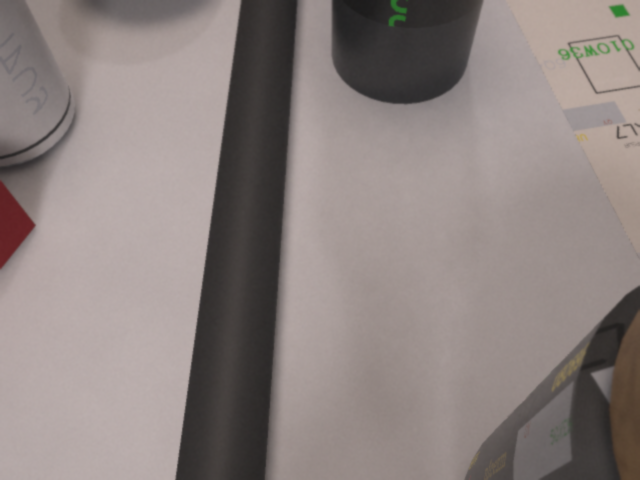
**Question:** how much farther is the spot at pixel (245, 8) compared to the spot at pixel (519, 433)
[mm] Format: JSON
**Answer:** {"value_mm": 131}

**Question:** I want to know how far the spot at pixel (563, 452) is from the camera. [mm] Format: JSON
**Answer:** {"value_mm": 96}

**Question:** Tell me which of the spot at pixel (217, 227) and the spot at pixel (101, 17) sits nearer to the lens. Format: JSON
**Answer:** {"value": "spot at pixel (217, 227)"}

